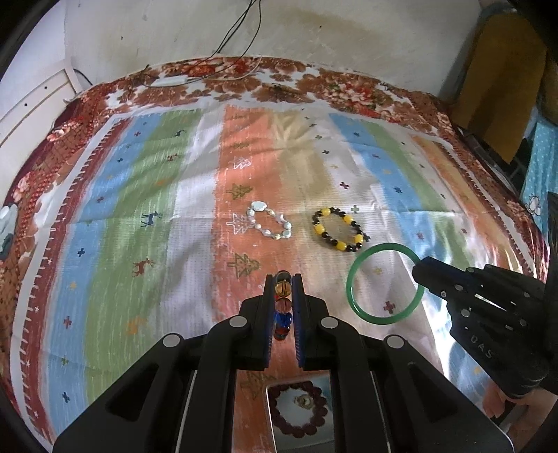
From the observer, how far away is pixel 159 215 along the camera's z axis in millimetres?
291

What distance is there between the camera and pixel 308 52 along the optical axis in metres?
0.70

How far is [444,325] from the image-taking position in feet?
0.80

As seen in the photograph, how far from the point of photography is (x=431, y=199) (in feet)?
1.42

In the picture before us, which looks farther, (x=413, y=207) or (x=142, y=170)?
(x=413, y=207)

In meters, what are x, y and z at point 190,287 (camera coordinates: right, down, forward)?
(-0.112, 0.070, 0.238)

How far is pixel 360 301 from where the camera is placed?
0.859ft

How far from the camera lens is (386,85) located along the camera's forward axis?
805 mm

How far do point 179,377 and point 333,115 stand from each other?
701 mm

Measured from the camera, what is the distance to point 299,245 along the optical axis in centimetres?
29.9

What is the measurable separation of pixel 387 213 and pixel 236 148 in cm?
32.3

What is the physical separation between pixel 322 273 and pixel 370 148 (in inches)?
15.60

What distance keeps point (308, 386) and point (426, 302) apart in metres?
0.21

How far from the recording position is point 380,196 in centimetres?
38.5

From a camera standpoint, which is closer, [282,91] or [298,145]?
[298,145]

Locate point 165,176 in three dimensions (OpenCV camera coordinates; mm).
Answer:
(-212, -97, 340)

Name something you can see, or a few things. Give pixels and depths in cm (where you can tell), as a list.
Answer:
- metal tray (269, 397): 17.7 cm
- striped cloth (140, 195): 30.5 cm
- yellow-and-black bead bracelet (340, 230)
- multicoloured bead bracelet (281, 307)
- pale stone bracelet (269, 223)
- dark red bead bracelet (300, 408)
